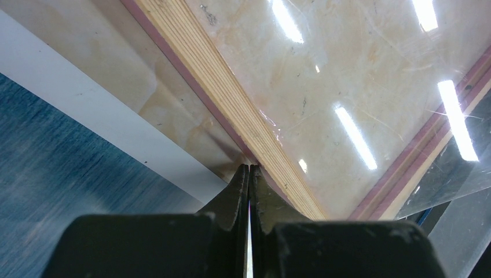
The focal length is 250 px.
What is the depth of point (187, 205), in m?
0.140
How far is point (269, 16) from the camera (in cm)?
13.3
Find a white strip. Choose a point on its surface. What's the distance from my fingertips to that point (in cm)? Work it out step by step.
Where the fingertips would meet: pixel (249, 171), depth ≈ 14.9 cm
White strip: pixel (33, 65), depth ≈ 8.8 cm
Ahead = object depth − fingertip depth = 8.8 − 14.9 = -6.1 cm
Right of the fingertips ≈ -7.7 cm
Down from the fingertips ≈ -4.6 cm
Straight-line distance = √(ahead² + right² + down²) = √((-6.1)² + (-7.7)² + (-4.6)²) = 10.8 cm
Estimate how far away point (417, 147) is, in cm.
26.4
